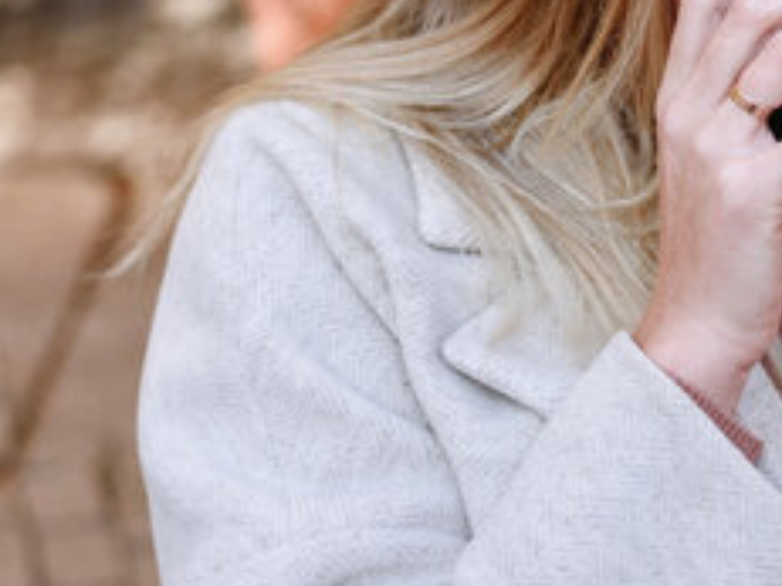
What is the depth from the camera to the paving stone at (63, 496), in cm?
354.1
